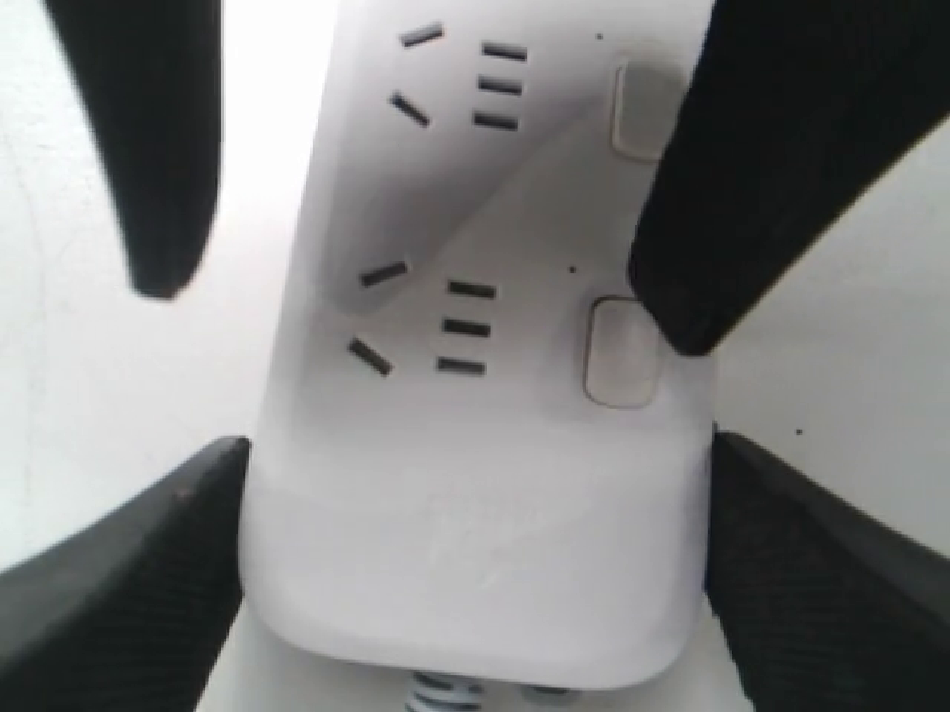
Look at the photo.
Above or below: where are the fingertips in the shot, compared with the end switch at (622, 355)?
below
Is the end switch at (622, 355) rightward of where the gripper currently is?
yes
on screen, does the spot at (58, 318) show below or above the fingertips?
above
